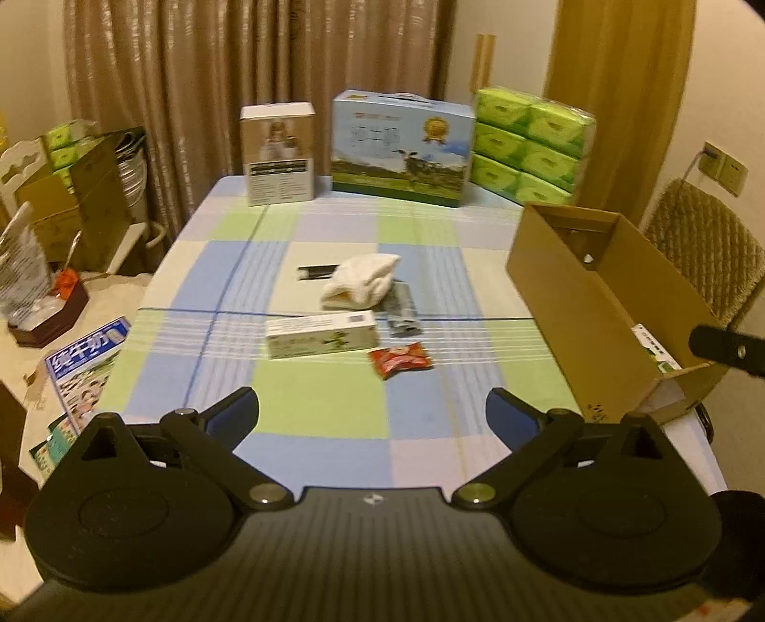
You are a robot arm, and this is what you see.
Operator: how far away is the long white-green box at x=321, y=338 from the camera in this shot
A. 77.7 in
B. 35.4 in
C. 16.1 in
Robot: C
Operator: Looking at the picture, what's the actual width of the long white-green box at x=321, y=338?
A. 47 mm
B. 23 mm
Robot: A
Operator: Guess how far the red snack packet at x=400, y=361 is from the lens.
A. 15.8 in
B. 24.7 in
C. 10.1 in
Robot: A
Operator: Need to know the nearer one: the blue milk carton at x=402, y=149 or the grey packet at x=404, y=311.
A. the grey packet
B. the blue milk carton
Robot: A
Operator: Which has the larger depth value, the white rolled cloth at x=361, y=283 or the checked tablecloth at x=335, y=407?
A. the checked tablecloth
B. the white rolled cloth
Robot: B
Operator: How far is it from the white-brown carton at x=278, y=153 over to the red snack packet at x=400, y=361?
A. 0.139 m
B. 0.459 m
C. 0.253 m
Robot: B
